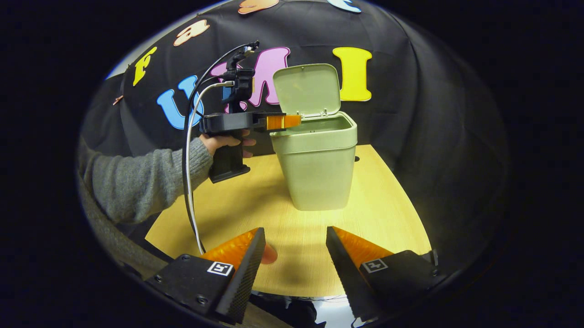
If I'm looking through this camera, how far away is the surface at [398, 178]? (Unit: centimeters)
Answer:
71.6cm.
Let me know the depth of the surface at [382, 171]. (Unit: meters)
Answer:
0.514m.
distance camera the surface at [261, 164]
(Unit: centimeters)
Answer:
75.3cm.
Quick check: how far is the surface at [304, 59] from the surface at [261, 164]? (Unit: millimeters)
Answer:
598mm.
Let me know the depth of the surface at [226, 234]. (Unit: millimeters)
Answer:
392mm.
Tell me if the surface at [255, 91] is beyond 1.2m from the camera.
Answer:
No.
